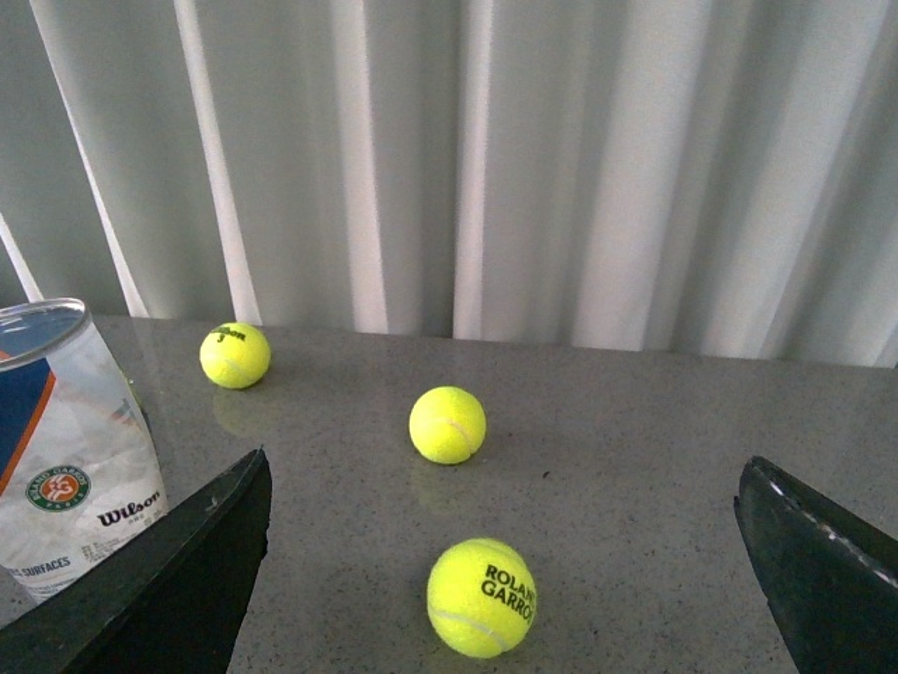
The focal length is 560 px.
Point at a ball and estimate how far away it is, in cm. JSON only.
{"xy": [481, 589], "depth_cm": 32.0}
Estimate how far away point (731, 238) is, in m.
0.636
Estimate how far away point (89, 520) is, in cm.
29.2
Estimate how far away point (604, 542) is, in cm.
42.8
